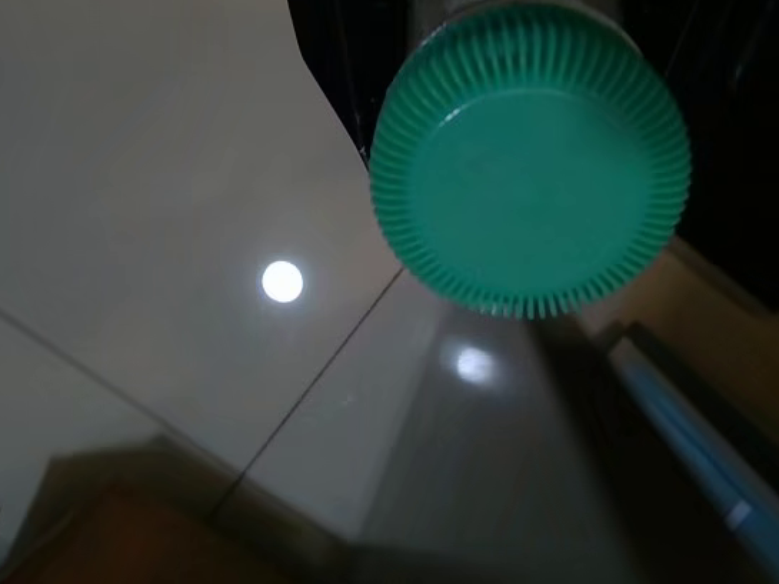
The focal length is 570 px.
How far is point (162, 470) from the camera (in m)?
0.701
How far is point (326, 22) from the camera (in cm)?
7.2
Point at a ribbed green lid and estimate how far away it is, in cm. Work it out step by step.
Position in the image: (529, 166)
Endpoints: (406, 266), (643, 60)
Apparent size = √((643 - 406)² + (266 - 60)²) = 314 px
Physical size ≈ 3.5 cm
Distance = focal length × physical size / apparent size = 570 × 3.5 / 314 = 6.4 cm
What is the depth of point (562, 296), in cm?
7.1
